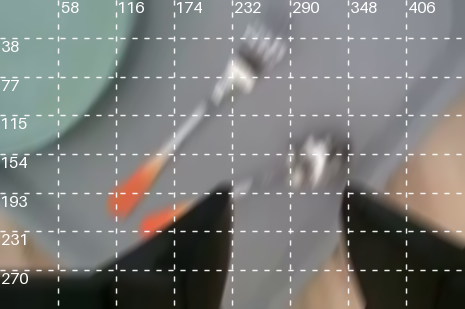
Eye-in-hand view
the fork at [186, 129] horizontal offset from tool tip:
0.062 m left
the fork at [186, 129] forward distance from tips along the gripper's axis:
0.171 m
